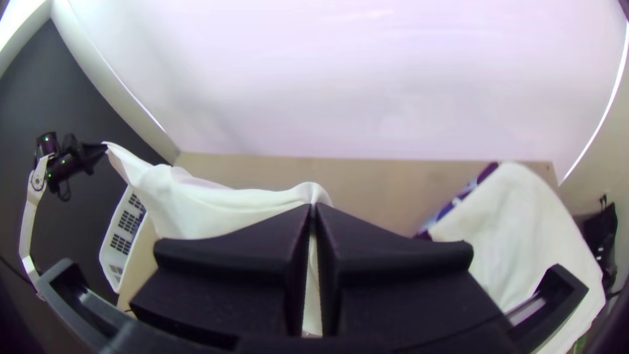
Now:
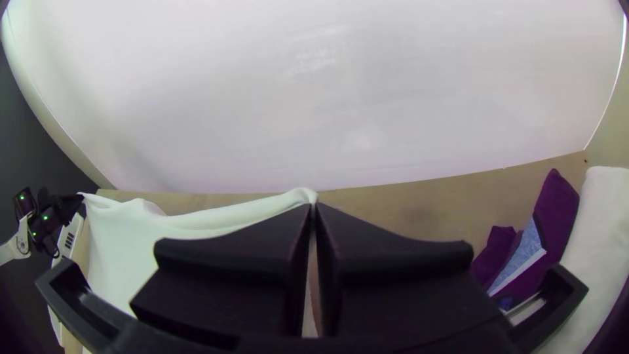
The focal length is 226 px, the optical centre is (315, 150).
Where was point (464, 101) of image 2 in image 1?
[473, 118]
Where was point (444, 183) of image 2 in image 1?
[451, 162]
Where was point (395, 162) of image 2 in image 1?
[428, 149]
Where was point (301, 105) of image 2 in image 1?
[378, 109]
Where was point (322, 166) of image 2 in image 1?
[382, 146]
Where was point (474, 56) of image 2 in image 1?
[480, 93]
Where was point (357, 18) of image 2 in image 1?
[417, 69]
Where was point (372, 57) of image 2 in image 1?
[422, 89]
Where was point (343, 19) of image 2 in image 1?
[409, 69]
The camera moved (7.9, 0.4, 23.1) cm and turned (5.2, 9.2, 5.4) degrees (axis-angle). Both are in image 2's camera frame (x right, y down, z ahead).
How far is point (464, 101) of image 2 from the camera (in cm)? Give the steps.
Match in image 1: (473, 118)
Lens distortion: too large to triangulate
Estimated depth ≈ 27.1 cm
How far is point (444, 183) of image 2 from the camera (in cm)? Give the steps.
Match in image 1: (451, 162)
Lens distortion: too large to triangulate
Estimated depth ≈ 21.4 cm
